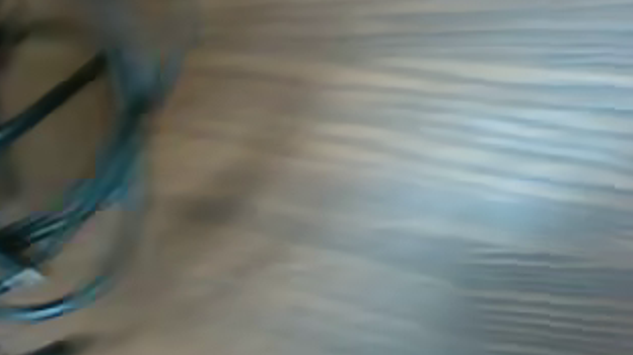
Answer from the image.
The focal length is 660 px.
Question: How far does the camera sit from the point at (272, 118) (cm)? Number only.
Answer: 30.4

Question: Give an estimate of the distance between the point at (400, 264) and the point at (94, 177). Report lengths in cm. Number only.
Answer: 16.3

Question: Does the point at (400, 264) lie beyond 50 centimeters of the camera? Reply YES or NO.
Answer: NO

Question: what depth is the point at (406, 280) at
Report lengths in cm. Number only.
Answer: 28.2

